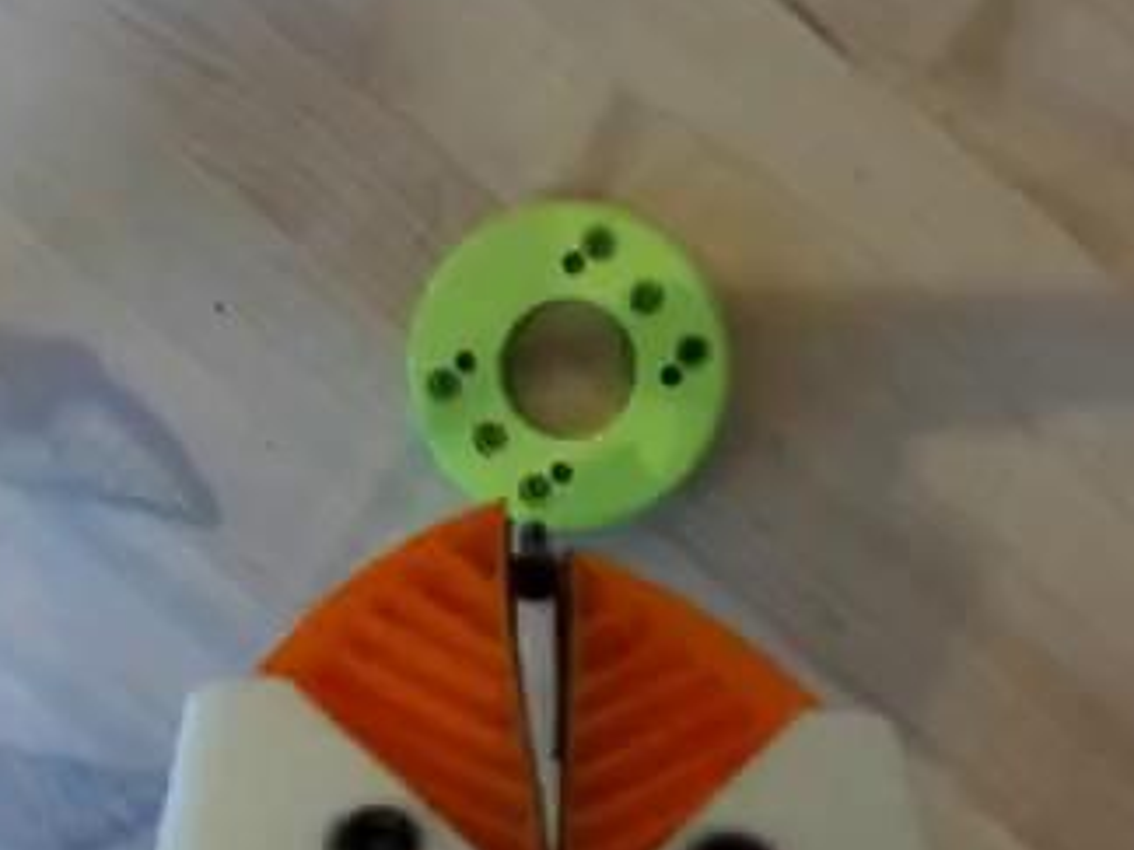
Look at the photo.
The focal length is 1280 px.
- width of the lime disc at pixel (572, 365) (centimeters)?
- Around 8.7 cm, I'd say.
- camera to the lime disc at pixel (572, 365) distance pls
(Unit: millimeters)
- The camera is 364 mm from the lime disc at pixel (572, 365).
